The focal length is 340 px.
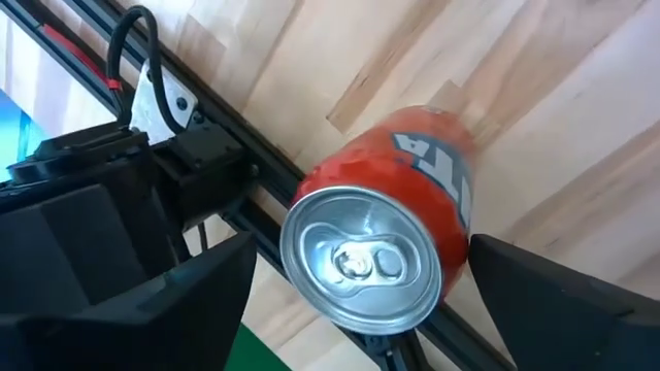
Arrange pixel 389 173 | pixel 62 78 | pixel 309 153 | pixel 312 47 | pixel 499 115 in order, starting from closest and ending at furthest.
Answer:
pixel 389 173, pixel 499 115, pixel 312 47, pixel 309 153, pixel 62 78

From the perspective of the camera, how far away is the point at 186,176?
0.192 meters

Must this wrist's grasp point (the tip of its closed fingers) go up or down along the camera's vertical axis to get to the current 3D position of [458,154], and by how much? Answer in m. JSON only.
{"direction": "up", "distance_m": 0.033}

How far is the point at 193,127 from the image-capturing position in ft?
0.784

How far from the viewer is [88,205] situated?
124 mm

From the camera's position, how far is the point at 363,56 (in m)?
0.203

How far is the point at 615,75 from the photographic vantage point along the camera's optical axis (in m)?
0.160

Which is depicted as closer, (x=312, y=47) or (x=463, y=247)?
(x=463, y=247)

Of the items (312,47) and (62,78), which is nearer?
(312,47)

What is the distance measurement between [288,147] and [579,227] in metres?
0.193

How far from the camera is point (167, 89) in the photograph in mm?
238

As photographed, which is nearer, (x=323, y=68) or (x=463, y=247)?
(x=463, y=247)

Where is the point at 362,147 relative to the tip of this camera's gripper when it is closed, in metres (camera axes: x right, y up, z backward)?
(0.000, 0.033, -0.009)

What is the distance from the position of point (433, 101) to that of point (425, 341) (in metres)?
0.177

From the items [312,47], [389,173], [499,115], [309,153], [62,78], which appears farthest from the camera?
[62,78]

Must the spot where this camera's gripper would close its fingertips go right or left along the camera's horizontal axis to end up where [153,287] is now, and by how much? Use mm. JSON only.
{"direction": "left", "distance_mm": 47}

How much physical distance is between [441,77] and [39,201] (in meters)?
0.193

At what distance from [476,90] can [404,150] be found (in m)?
0.100

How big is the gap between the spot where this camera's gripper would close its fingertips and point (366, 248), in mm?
3

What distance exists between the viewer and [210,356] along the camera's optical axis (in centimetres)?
7.7

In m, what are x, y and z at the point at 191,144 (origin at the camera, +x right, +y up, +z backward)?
(-0.086, 0.027, -0.203)

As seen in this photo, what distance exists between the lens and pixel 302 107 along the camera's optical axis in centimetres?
23.2

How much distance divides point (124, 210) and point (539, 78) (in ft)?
0.688

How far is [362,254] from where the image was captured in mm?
108

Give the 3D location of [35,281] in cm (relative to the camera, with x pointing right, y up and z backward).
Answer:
(-10.0, -3.1, -11.1)

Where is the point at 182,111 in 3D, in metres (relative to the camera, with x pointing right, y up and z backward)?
(-0.108, 0.055, -0.238)

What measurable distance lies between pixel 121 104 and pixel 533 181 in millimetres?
286
